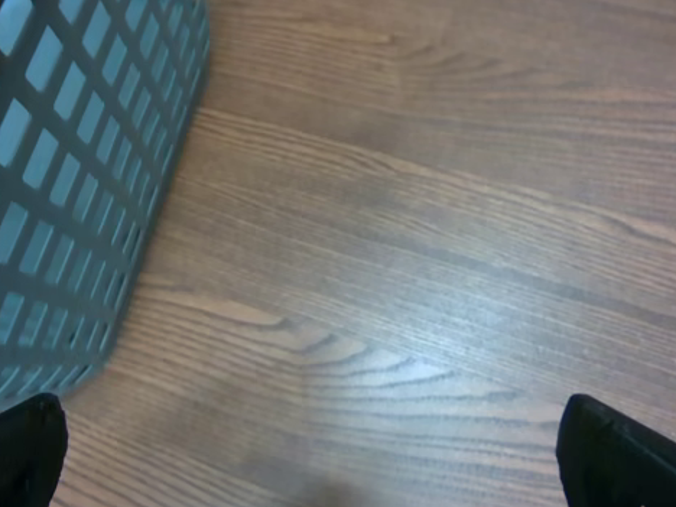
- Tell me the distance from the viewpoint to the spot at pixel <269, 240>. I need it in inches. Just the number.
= 15.1
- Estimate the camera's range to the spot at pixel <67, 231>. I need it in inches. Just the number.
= 9.4
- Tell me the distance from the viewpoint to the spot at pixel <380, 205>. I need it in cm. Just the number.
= 39.4
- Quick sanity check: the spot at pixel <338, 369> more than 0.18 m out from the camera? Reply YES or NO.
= YES
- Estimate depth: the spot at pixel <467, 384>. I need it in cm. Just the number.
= 35.4
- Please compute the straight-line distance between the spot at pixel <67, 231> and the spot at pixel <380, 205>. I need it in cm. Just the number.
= 23.8
